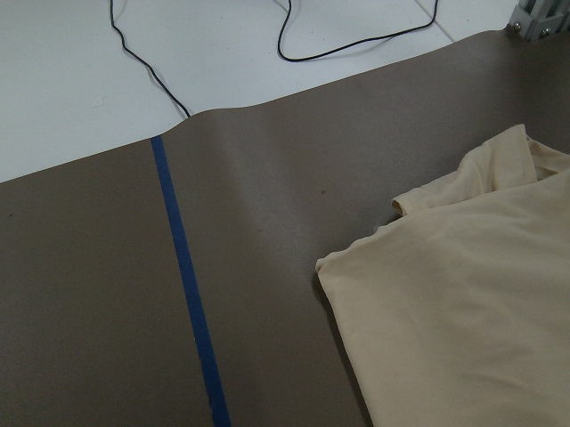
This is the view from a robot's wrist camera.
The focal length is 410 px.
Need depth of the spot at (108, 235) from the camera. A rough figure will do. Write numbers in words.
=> Thirty-three centimetres
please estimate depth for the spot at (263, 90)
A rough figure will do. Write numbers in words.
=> Fifty-six centimetres
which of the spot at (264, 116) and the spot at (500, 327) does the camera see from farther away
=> The spot at (264, 116)
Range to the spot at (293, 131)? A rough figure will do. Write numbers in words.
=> Thirty-seven centimetres
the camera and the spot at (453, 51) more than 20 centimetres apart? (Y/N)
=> Y
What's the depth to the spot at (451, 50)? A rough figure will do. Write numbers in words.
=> Forty-one centimetres
